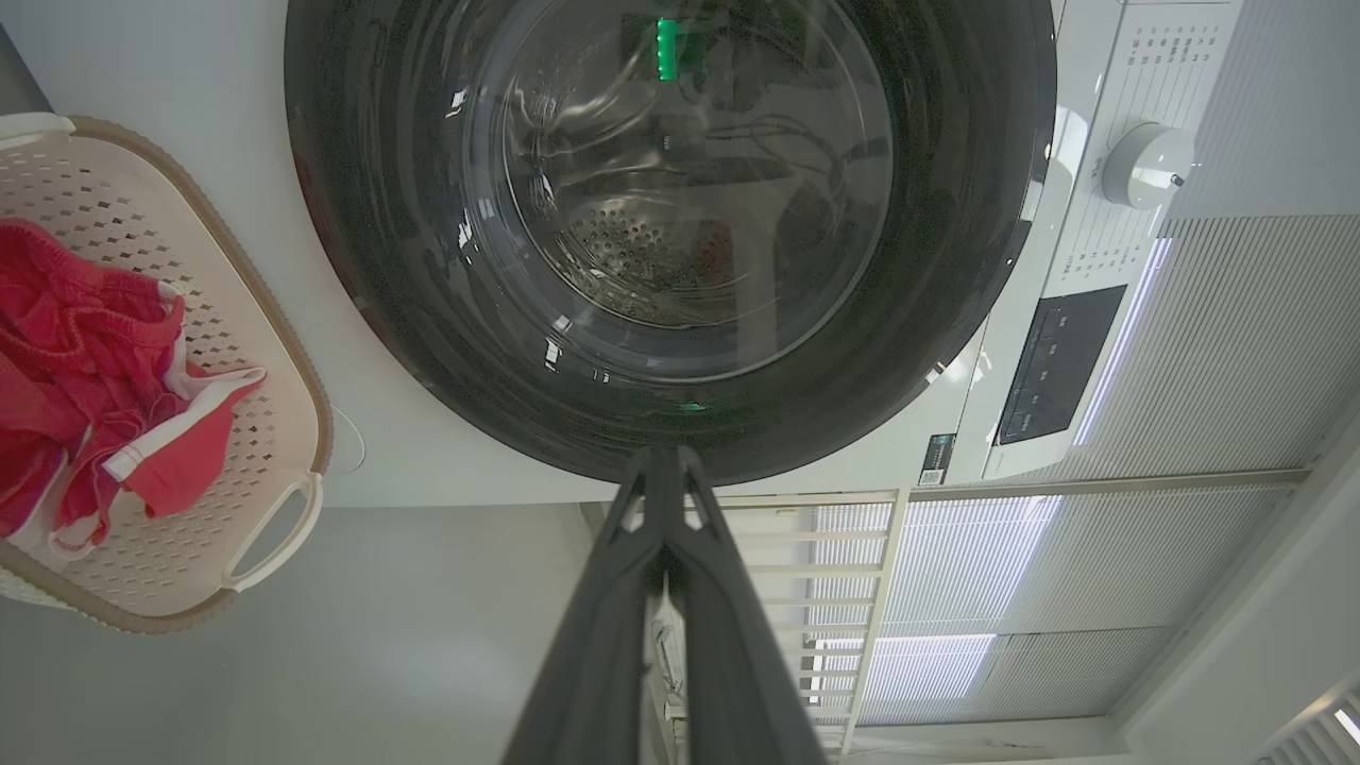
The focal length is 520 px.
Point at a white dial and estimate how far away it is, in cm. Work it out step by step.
Position in the image: (1142, 164)
Endpoints: (1134, 209), (1160, 124)
Size in the image = sqrt((1160 - 1134)^2 + (209 - 124)^2) = 89 px
Actual size: about 5.6 cm
Depth = focal length * actual size / size in the image = 520 * 5.6 / 89 = 32.7 cm
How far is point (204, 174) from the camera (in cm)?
39.1
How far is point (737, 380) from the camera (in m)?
0.47
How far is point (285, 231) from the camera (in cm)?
40.6
